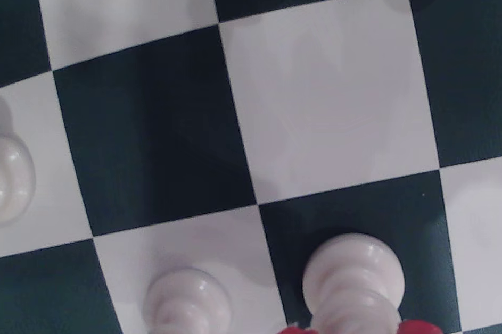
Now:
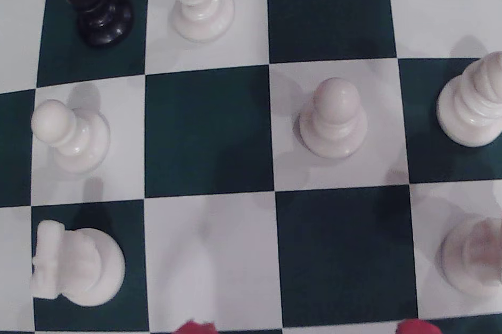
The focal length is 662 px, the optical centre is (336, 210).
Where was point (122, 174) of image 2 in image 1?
out of view
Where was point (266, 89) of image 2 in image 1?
[102, 270]
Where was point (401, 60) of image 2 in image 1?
[266, 205]
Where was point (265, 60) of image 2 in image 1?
[90, 233]
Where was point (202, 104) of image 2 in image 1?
[38, 295]
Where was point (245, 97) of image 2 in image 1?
[81, 282]
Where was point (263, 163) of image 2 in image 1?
out of view
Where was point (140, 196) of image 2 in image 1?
out of view
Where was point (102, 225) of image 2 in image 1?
out of view
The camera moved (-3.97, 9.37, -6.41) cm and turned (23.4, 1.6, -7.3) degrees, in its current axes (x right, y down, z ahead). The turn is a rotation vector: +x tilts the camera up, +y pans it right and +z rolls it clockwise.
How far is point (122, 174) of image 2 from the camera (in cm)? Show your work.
Match in image 1: out of view, so can't triangulate
Depth ~ 17.8 cm
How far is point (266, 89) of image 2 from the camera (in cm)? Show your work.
Match in image 1: (102, 270)
Lens distortion: too large to triangulate
Depth ~ 18.4 cm
